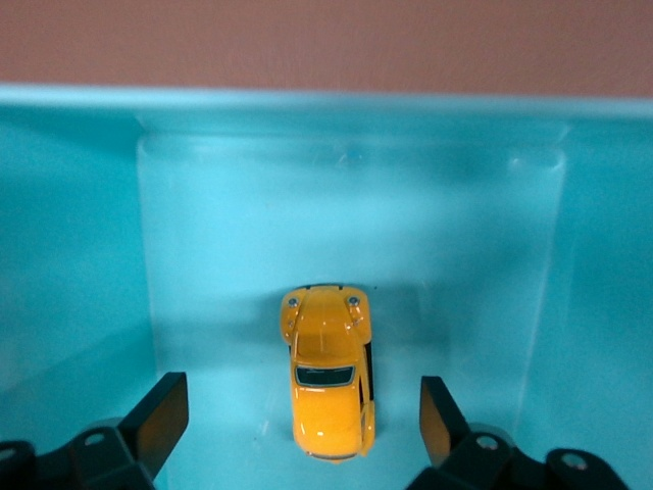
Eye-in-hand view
**Question:** how far do I still have to push forward to be even with the yellow beetle car
**Answer:** 0.034 metres

**Question:** How much left-right adjustment before the fingers are lined up with the yellow beetle car?
**Answer:** right by 0.010 metres

